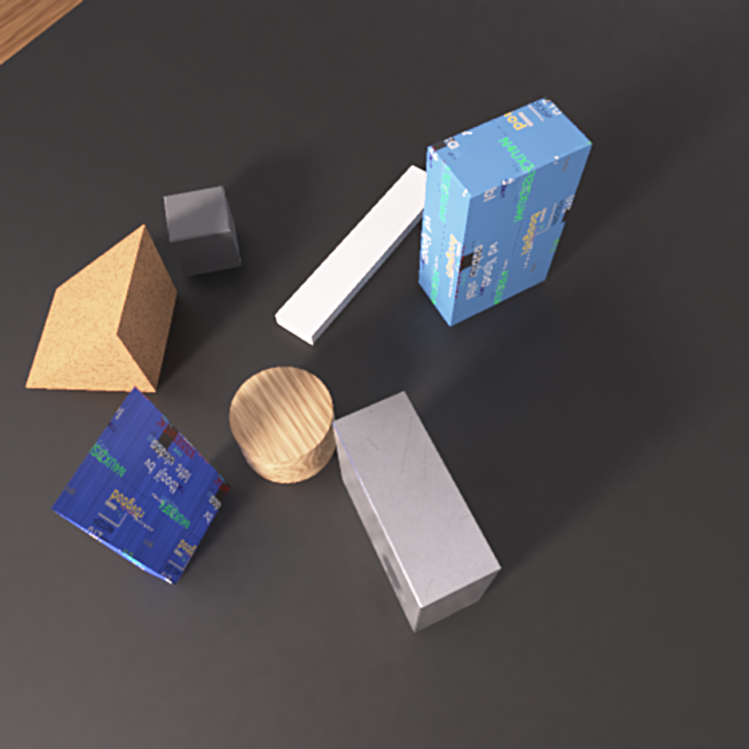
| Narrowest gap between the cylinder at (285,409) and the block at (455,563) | 10 mm |
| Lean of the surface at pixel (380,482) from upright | 90 degrees |
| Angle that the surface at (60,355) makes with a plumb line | 50 degrees |
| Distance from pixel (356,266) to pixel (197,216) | 79 mm |
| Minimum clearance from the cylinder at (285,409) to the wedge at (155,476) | 12 mm |
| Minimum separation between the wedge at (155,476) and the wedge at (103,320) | 46 mm |
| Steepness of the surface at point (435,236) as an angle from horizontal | 90 degrees |
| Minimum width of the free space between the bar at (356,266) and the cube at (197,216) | 36 mm |
